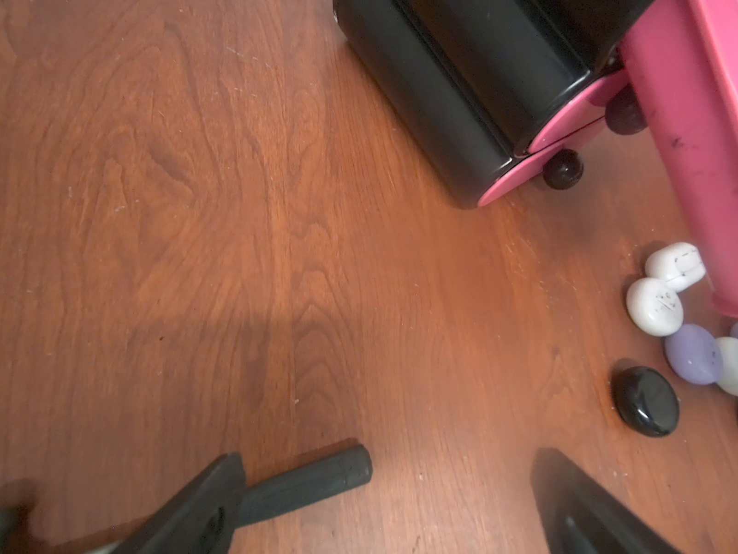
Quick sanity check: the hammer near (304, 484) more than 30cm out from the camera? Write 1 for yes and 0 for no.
0

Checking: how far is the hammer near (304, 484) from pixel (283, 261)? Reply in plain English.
That's roughly 12.2cm.

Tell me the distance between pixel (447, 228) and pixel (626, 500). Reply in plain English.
I'd say 23.1cm.

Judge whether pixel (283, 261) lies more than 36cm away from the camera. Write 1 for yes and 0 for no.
0

